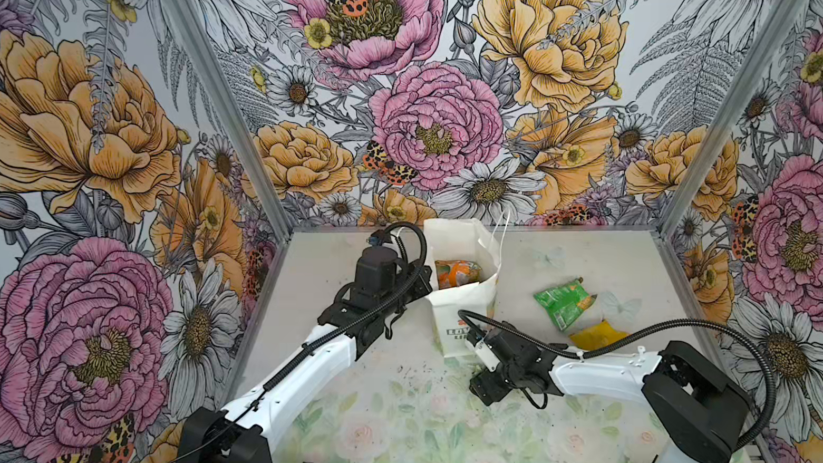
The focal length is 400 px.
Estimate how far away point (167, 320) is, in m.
0.775
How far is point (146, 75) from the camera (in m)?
0.722
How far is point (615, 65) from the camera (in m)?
0.907
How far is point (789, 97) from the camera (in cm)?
81.6
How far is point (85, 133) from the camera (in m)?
0.605
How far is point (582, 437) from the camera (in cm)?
84.7
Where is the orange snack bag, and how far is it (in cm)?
(449, 273), 96.2 cm
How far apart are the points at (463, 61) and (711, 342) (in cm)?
93.6
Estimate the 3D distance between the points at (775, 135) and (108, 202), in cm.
126.8
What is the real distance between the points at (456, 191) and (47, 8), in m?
0.843
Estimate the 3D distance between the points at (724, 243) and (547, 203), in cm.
46.7
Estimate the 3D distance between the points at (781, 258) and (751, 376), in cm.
28.4
